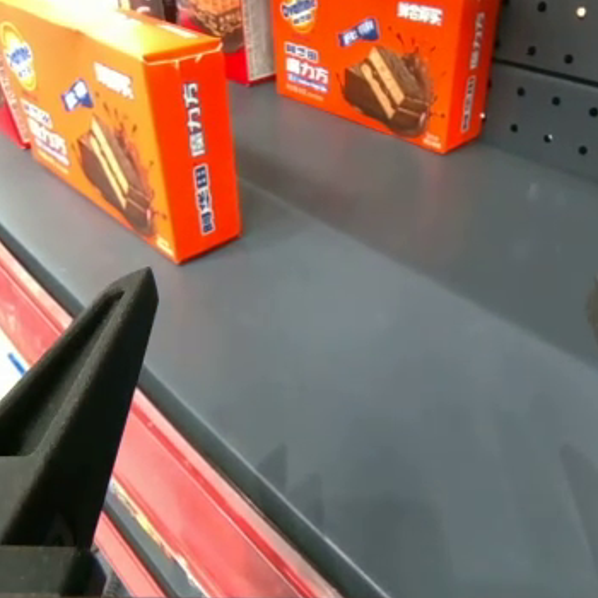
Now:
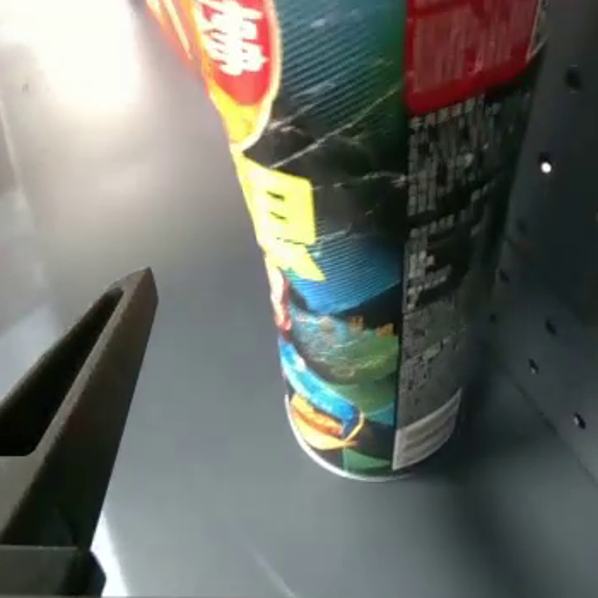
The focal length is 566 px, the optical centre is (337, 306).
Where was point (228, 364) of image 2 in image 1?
[584, 257]
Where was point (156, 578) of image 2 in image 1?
out of view
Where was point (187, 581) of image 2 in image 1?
out of view
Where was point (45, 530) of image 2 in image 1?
on the gripper
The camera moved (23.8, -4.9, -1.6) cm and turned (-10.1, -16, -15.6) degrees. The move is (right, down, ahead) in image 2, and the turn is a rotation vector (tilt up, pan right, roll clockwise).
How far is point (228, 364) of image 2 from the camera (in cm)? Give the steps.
Same point in image 1: (584, 257)
Lens distortion: small
Without the rotation = (584, 257) rotated by (10.1, 16, 15.6) degrees = (833, 244)
Disparity in x = 833 − 228 = 605 px
Pixels from centre = 833 − 337 = 496 px
Depth = (focal length × move right − pixels from centre × move ahead) / disparity = (566 × 23.8 − 496 × (-1.6)) / 605 = (13470.8 − (-793.6)) / 605 = 14264.4 / 605 = 23.6 cm
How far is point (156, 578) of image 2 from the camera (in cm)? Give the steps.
Same point in image 1: out of view, so can't triangulate
Depth by eye ≈ 18.6 cm
